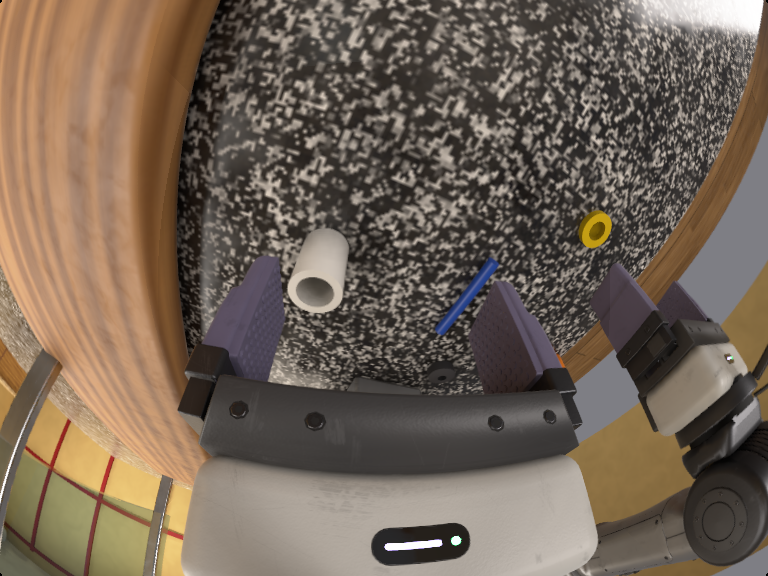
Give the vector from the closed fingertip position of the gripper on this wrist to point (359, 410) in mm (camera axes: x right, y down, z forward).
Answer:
(-6, 22, -70)

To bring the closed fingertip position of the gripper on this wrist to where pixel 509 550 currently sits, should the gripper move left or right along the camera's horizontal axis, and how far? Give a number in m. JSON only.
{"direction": "right", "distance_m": 0.025}

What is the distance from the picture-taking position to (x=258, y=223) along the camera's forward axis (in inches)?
8.97

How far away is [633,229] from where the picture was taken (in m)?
0.233

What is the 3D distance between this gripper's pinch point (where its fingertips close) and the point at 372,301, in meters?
0.157

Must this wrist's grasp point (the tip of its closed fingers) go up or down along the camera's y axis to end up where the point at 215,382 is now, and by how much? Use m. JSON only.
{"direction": "down", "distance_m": 0.020}

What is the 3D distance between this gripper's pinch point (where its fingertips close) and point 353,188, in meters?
0.119

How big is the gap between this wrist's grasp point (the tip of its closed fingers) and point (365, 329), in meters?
0.188

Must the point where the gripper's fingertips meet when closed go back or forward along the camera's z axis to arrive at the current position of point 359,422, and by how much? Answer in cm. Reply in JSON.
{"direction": "back", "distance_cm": 7.2}

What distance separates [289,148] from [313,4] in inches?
4.39

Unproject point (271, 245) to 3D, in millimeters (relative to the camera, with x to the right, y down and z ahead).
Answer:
(-101, -38, 242)

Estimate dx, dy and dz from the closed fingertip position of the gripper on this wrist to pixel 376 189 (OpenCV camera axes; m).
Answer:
(-0.006, -0.082, 0.083)

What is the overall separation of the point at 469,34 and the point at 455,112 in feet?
0.203

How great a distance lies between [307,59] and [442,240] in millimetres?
182

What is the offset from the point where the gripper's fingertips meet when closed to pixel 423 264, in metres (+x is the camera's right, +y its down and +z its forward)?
(0.036, -0.027, 0.129)

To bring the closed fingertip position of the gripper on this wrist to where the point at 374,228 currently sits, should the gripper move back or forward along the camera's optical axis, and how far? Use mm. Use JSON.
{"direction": "forward", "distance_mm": 105}

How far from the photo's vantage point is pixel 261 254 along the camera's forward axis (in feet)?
0.813

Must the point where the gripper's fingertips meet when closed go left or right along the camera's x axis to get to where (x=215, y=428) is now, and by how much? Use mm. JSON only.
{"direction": "left", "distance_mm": 37}

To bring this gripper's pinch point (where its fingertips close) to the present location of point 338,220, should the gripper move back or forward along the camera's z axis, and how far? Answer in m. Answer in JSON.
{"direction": "forward", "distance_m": 0.099}

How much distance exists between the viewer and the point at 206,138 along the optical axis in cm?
17.6
